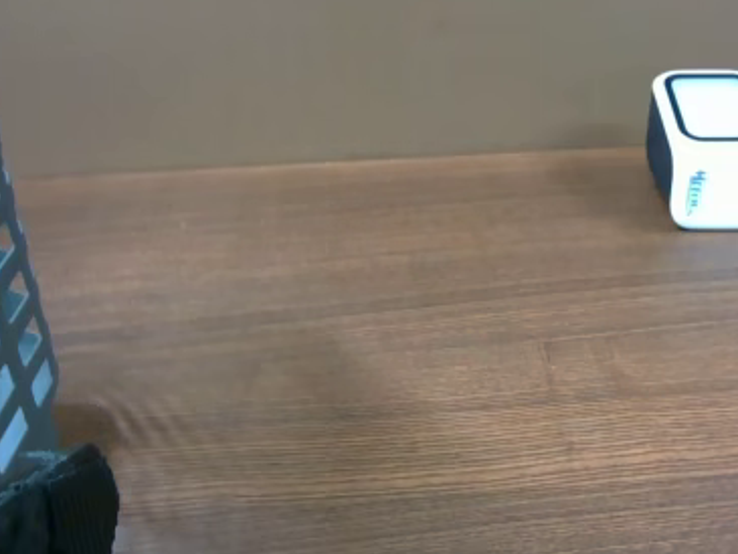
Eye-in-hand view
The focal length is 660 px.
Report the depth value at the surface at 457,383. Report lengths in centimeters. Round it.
35 cm
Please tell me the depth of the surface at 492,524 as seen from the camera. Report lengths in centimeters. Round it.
28 cm
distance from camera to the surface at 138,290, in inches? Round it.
18 in
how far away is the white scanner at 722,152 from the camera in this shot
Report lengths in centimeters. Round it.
43 cm
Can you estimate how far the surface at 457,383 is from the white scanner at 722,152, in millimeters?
262 mm
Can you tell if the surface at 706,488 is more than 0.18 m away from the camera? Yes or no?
yes
